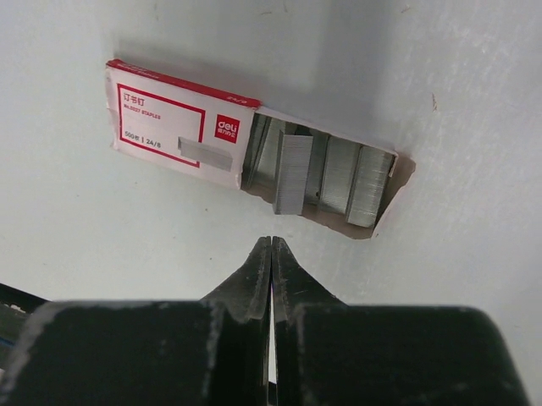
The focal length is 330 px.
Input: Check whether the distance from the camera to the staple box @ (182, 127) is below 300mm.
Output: Yes
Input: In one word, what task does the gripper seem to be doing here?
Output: Picking
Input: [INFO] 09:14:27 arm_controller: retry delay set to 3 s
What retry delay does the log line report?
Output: 3 s
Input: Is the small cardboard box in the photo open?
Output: Yes, it is open
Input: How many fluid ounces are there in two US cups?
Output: There are 16 US fluid ounces in two US cups.
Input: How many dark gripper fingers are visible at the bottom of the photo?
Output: Two fingers
